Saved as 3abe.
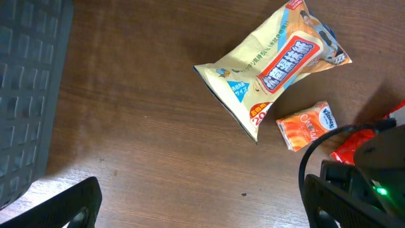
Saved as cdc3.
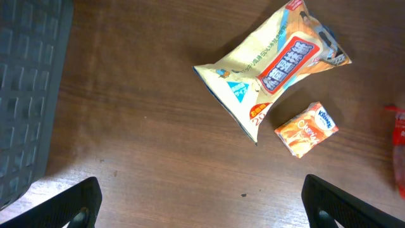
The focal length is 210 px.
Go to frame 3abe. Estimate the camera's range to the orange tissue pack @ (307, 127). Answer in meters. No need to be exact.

approx. 0.30 m

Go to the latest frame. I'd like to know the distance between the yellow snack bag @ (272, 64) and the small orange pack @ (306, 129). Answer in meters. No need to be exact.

approx. 0.11 m

